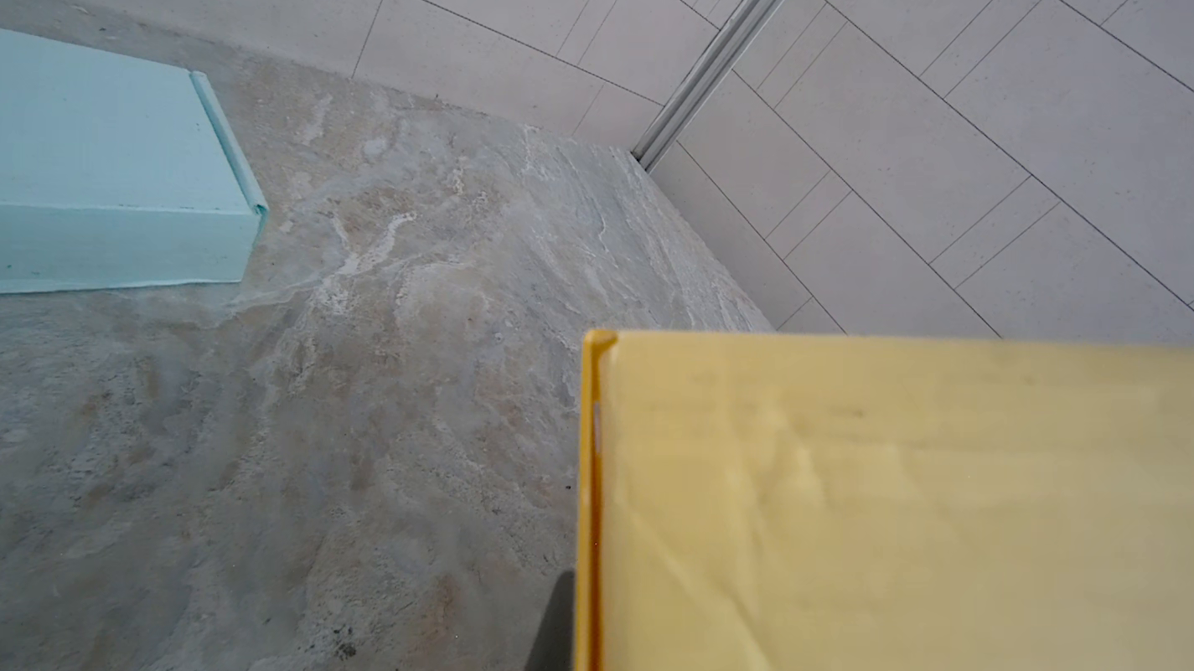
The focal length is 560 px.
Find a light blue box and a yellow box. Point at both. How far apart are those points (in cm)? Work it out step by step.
Light blue box: pixel (33, 165), depth ≈ 21.1 cm
Yellow box: pixel (905, 542), depth ≈ 5.6 cm
Offset in the image plane ≈ 25.1 cm
Depth offset = 21.1 - 5.6 = 15.5 cm
Total distance = √(offset in the image plane² + depth offset²) = √(25.1² + 15.5²) = 29.5 cm
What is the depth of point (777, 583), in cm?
5.3
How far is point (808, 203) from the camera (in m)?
0.75
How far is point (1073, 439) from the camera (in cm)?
6.2
